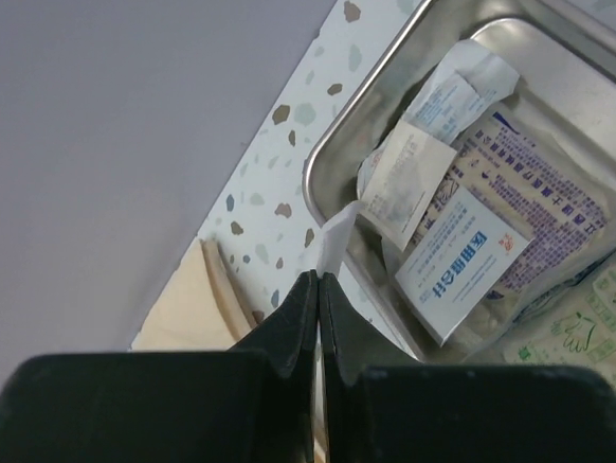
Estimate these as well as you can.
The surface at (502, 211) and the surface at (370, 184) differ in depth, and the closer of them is the surface at (502, 211).
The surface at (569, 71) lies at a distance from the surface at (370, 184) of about 12.1 centimeters.
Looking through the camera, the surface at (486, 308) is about 19.4 centimeters away.
